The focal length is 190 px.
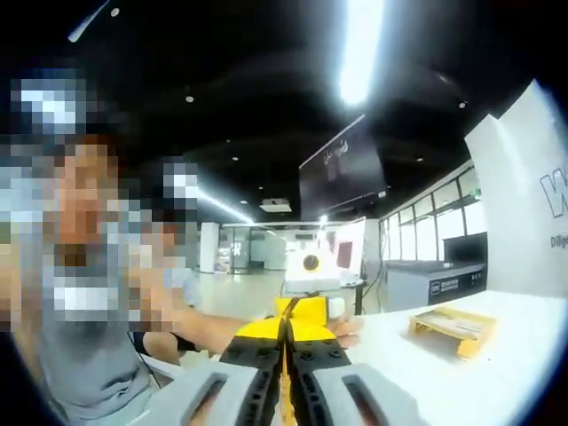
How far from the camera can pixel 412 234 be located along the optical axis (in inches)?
173.50

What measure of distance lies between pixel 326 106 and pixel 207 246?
446.8cm

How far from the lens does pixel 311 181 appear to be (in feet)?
3.218

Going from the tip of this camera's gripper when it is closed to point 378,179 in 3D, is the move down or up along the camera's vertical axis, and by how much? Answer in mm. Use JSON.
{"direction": "up", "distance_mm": 229}

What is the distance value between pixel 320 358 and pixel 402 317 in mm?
661

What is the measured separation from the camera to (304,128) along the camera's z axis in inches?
92.09

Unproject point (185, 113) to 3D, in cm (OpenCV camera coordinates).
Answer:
(-133.2, -157.4, 187.2)

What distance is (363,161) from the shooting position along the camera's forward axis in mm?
625

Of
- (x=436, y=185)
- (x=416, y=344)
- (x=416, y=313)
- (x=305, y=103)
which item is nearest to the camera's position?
(x=416, y=344)

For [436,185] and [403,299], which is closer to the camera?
[403,299]

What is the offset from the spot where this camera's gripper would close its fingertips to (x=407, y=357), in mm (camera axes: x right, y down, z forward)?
(255, 220, 147)

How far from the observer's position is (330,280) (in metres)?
0.245

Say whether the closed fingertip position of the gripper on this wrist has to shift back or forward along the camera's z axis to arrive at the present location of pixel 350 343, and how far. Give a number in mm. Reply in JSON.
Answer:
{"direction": "forward", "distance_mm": 84}

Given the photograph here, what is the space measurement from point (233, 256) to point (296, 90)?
14.406 feet

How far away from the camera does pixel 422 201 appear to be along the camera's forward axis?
12.854 ft

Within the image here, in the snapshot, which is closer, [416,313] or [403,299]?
[416,313]

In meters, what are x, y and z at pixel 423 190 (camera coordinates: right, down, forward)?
(3.451, -1.022, 3.697)

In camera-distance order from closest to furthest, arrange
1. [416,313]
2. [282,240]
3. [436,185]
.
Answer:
[416,313]
[436,185]
[282,240]

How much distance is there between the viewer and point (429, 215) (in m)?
3.647

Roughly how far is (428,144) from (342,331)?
3.294 meters

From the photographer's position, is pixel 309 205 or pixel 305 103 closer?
pixel 309 205

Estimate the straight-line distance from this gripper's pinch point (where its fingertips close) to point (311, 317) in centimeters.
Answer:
3.5

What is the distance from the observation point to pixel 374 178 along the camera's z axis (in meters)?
0.578

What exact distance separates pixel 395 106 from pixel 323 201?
1970mm

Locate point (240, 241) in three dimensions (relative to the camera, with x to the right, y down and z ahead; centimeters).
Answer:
(-127.9, 30.2, 513.6)

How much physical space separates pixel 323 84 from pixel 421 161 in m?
2.363

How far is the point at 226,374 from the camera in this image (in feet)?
0.164
